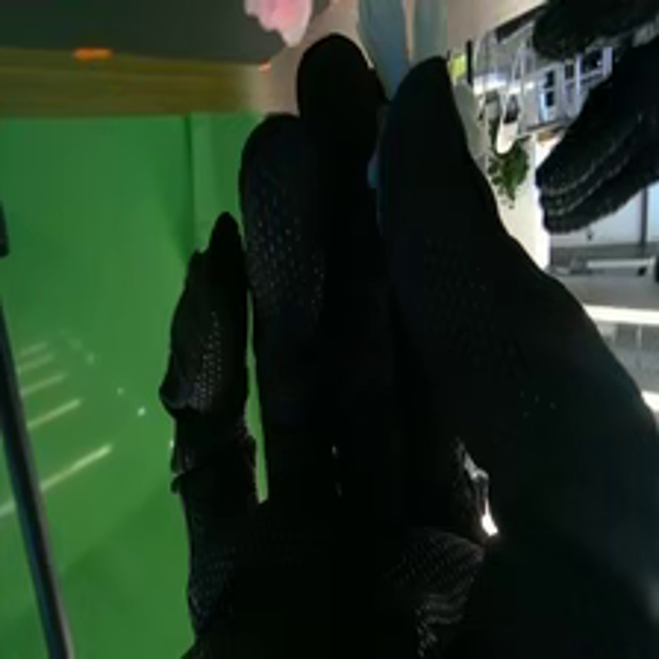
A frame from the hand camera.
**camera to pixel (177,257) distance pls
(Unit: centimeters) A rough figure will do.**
116

